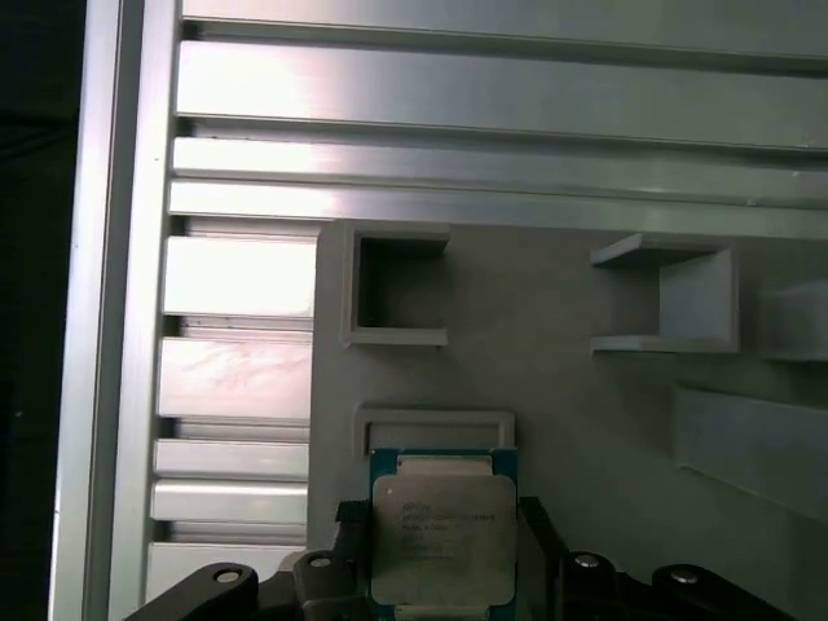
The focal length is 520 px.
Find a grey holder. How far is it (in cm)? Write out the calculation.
Location: (691, 271)
Opposite edges: (664, 236), (664, 351)
Size in the image = 351 - 236 = 115 px
True size ≈ 3.7 cm
Depth = focal length * true size / size in the image = 520 * 3.7 / 115 = 16.7 cm
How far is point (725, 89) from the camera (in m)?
0.213
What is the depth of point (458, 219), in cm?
20.7
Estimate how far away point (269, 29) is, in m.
0.208
